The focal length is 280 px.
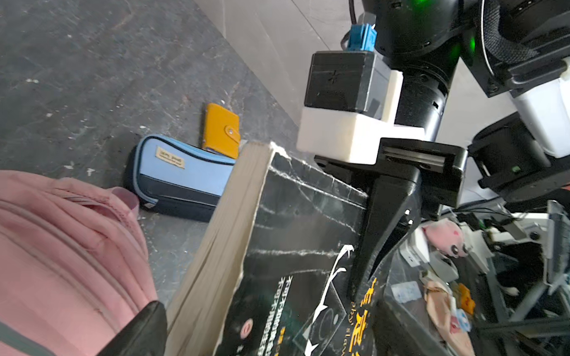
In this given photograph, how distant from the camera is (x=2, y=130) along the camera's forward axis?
0.316 meters

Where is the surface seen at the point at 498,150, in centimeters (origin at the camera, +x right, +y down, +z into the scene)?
(28.8, -3.6, 39.0)

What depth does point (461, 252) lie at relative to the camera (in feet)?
2.933

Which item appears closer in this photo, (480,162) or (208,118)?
(480,162)

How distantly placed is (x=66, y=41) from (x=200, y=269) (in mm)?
505

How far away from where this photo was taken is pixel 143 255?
1.020 ft

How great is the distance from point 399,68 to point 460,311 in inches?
33.02

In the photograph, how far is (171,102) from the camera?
512mm

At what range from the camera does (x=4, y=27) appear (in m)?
0.359

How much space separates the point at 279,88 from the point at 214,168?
0.430 metres

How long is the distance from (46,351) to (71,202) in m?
0.130

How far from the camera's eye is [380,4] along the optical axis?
16.5 centimetres

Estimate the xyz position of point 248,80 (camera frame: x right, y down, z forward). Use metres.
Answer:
(-0.099, -0.245, 0.721)

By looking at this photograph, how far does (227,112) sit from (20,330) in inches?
17.37

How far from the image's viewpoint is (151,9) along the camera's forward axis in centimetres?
57.8

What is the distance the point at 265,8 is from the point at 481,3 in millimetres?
650

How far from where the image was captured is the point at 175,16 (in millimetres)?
622

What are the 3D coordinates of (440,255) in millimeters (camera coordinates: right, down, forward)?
(506, 233, 952)

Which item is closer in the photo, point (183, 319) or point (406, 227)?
point (183, 319)

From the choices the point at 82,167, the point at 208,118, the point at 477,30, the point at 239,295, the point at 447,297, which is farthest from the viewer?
the point at 447,297

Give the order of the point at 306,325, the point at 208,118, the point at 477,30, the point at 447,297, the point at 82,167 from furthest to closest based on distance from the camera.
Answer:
1. the point at 447,297
2. the point at 208,118
3. the point at 82,167
4. the point at 477,30
5. the point at 306,325

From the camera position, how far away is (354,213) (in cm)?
16.7
